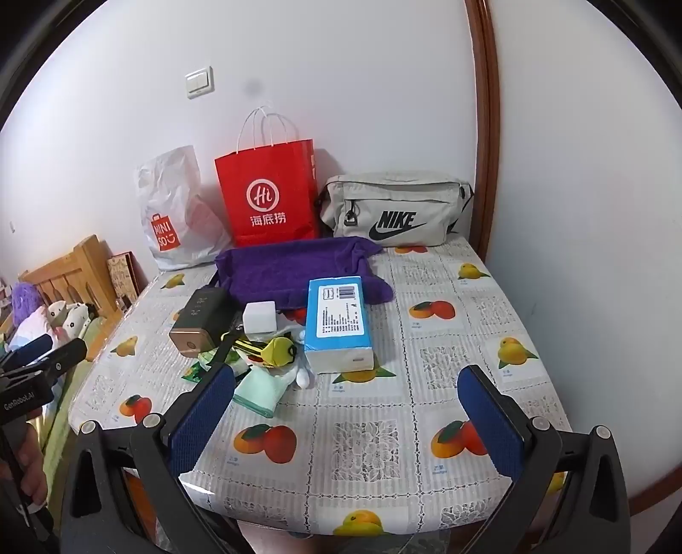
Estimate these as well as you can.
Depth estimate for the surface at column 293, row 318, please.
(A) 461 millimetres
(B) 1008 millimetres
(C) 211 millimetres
A
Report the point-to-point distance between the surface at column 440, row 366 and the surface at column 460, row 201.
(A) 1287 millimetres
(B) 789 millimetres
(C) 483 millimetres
C
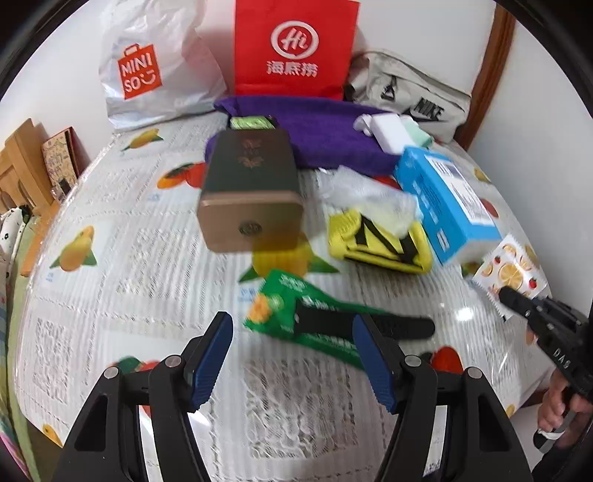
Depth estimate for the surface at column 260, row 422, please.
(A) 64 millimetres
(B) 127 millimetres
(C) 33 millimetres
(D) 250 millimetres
B
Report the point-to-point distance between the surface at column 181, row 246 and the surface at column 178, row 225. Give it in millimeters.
28 millimetres
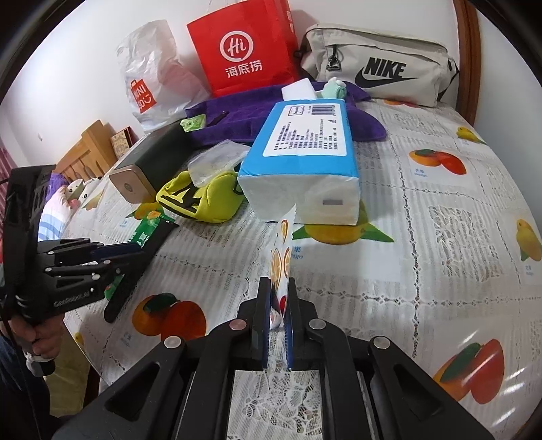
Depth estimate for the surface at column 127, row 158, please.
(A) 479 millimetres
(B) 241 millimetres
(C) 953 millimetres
B
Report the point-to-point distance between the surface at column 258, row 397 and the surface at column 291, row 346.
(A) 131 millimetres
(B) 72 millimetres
B
